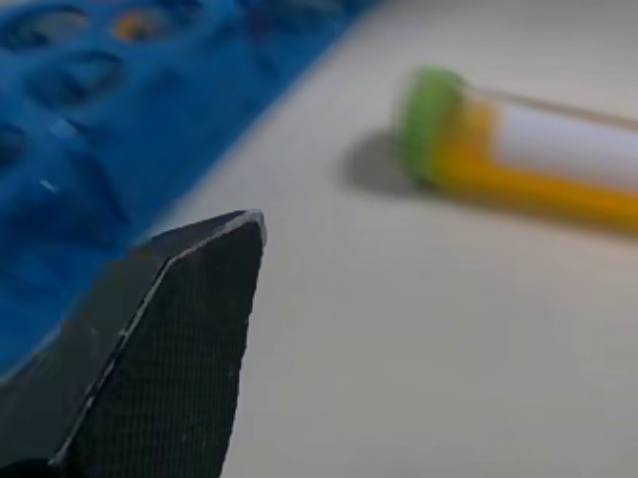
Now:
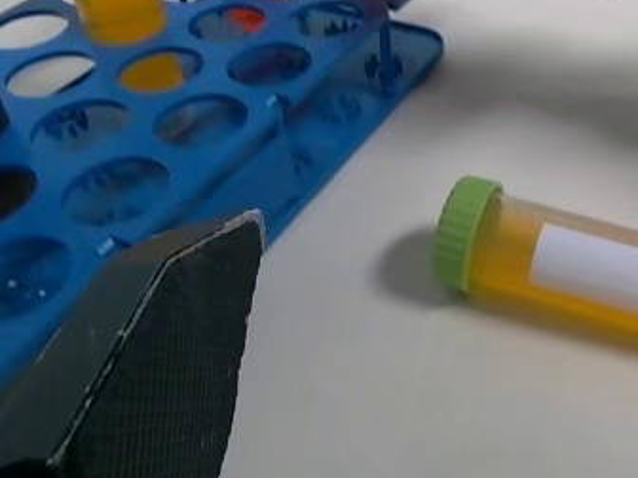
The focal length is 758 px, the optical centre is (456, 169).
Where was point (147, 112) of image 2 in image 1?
[103, 13]
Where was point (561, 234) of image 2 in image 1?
[522, 120]
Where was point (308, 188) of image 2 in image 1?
[272, 94]
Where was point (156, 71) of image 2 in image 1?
out of view
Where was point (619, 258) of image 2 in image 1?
[578, 133]
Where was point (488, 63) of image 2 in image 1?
out of view
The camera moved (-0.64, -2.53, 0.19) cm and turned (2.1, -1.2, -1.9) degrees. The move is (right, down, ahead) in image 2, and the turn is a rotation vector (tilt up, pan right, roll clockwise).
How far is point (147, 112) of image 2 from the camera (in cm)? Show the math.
In image 1: (103, 13)
Lens distortion: small
Corrected for the turn = (103, 13) rotated by (-2.1, 1.2, 1.9) degrees = (129, 32)
Parallax in y = 32 − 112 = -80 px
Pixels from centre = 32 − 169 = -137 px
Depth = (focal length × move down − pixels from centre × move ahead) ÷ parallax = (758 × (-2.53) − (-137) × 0.19) ÷ (-80) = (-1917.74 − (-26.03)) ÷ (-80) = -1891.71 ÷ (-80) = 23.6 cm
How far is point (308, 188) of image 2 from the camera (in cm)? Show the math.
In image 1: (272, 94)
Lens distortion: small
Corrected for the turn = (272, 94) rotated by (-2.1, 1.2, 1.9) degrees = (291, 117)
Parallax in y = 117 − 188 = -71 px
Pixels from centre = 117 − 169 = -52 px
Depth = (focal length × move down − pixels from centre × move ahead) ÷ parallax = (758 × (-2.53) − (-52) × 0.19) ÷ (-71) = (-1917.74 − (-9.88)) ÷ (-71) = -1907.86 ÷ (-71) = 26.9 cm
